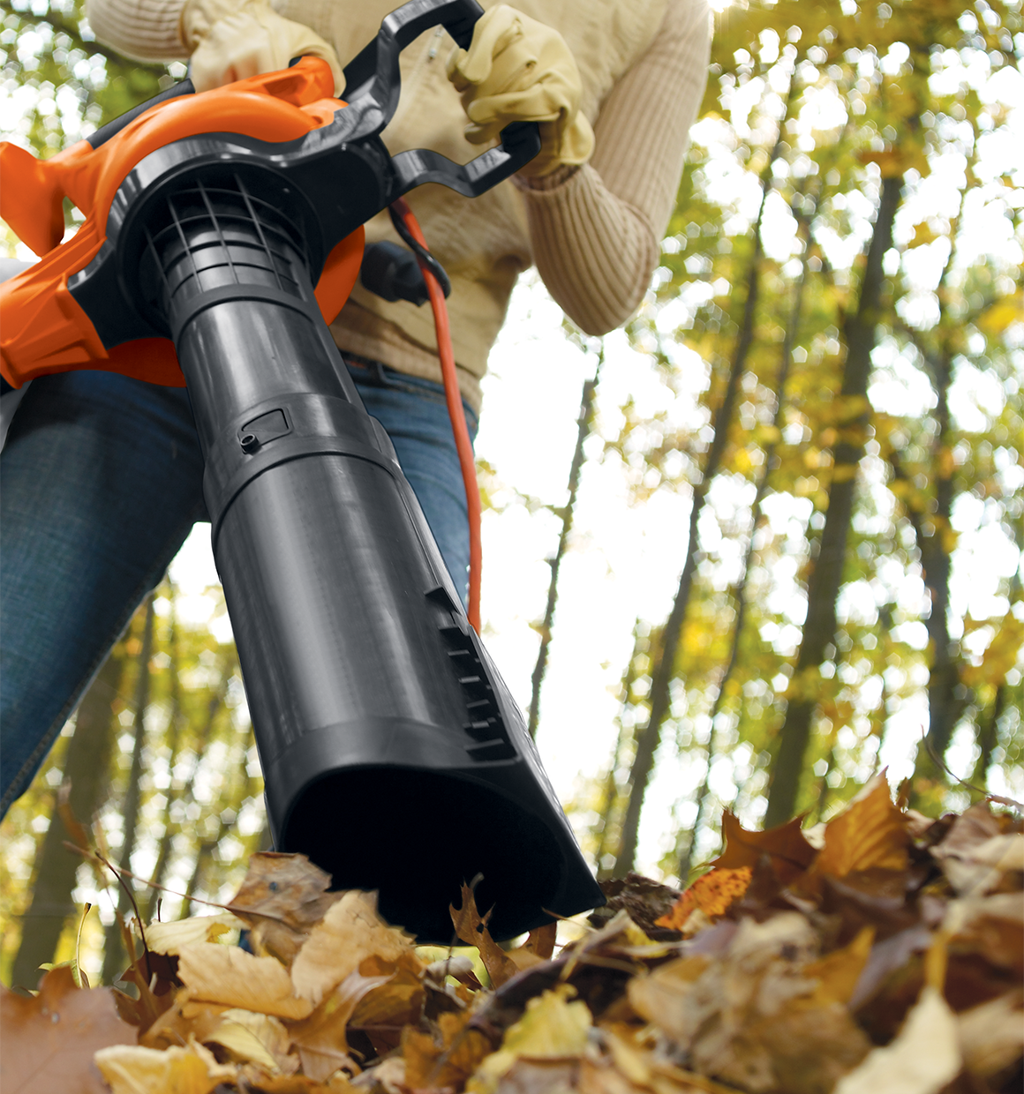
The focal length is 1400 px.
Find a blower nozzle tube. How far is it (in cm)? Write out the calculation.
Position in the image: (342, 593)
Edges: (184, 183), (496, 932)
Span in pixels = sqrt((496 - 184)**2 + (932 - 183)**2) = 811 px
Physical span ~ 54.9 cm
Distance = focal length * physical span / span in pixels = 1400 * 54.9 / 811 = 94.8 cm
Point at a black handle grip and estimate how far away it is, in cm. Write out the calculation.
Position in the image: (471, 171)
Edges: (395, 182), (539, 146)
Span in pixels = sqrt((539 - 395)**2 + (182 - 146)**2) = 148 px
Physical span ~ 13.9 cm
Distance = focal length * physical span / span in pixels = 1400 * 13.9 / 148 = 131.5 cm
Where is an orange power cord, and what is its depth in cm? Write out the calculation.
Position in the image: (454, 408)
Edges: (401, 198), (477, 632)
Span in pixels = sqrt((477 - 401)**2 + (632 - 198)**2) = 441 px
Physical span ~ 42.3 cm
Distance = focal length * physical span / span in pixels = 1400 * 42.3 / 441 = 134.3 cm
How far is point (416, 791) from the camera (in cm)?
92.0
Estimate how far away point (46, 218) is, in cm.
135.2
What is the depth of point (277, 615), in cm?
93.6
